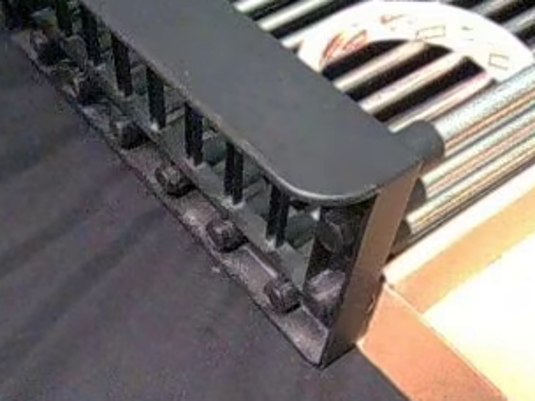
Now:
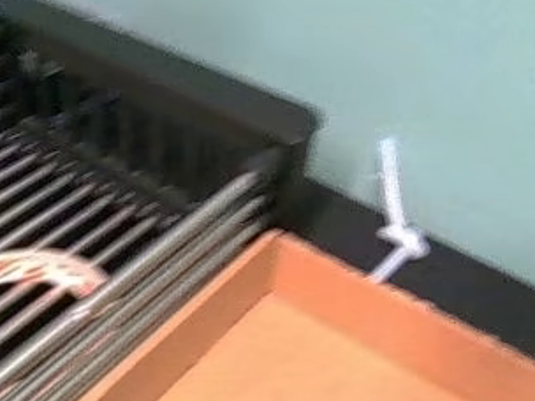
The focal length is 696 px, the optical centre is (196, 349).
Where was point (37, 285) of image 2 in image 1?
[429, 49]
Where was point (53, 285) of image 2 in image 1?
[450, 51]
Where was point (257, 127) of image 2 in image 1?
out of view
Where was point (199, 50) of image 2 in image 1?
out of view
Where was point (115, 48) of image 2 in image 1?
out of view
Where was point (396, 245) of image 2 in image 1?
out of view
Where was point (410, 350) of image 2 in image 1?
out of view
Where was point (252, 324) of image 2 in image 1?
out of view
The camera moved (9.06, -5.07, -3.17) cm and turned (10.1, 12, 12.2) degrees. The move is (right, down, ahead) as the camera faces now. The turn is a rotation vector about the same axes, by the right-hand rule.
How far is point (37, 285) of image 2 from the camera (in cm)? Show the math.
In image 1: (429, 49)
Lens distortion: small
Corrected for the turn = (429, 49) rotated by (-10.1, -12, -12.2) degrees = (218, 170)
Disparity in x = 218 - 37 = 181 px
Pixels from centre = 218 - 196 = 22 px
Depth = (focal length · move right - pixels from centre · move ahead) / disparity = (696 · 9.06 - 22 · (-3.17)) / 181 = (6305.76 - (-69.74)) / 181 = 6375.5 / 181 = 35.2 cm
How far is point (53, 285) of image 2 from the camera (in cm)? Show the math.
In image 1: (450, 51)
Lens distortion: small
Corrected for the turn = (450, 51) rotated by (-10.1, -12, -12.2) degrees = (237, 169)
Disparity in x = 237 - 53 = 184 px
Pixels from centre = 237 - 196 = 41 px
Depth = (focal length · move right - pixels from centre · move ahead) / disparity = (696 · 9.06 - 41 · (-3.17)) / 184 = (6305.76 - (-129.97)) / 184 = 6435.73 / 184 = 35.0 cm
